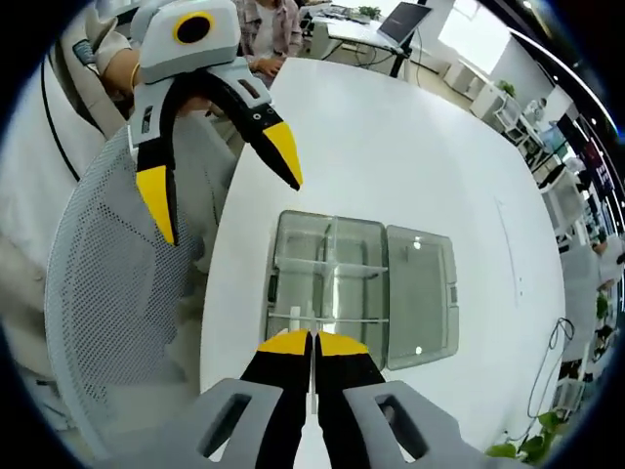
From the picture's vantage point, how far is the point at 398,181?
312mm

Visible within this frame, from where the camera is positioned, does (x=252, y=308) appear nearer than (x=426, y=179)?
Yes

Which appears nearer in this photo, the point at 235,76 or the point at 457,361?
the point at 235,76

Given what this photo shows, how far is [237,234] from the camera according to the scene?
0.244 meters

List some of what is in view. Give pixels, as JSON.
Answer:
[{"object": "clear divider", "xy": [313, 363]}]

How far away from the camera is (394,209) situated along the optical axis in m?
0.288

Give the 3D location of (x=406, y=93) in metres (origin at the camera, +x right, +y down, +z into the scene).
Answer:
(0.290, -0.453, 0.474)

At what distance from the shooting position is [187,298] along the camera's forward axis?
21.6cm

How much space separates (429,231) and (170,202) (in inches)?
12.61

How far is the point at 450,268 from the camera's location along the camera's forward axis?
9.13 inches

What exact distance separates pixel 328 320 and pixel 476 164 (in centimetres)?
53.2

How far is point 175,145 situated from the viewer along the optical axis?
0.186m

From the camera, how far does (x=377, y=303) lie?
0.211m

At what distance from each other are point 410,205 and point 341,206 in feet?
0.383

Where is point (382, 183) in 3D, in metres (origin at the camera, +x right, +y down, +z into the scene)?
(0.109, -0.089, 0.304)

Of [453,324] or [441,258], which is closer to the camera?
[453,324]

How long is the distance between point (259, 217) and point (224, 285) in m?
0.096

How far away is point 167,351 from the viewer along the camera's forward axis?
16.8cm
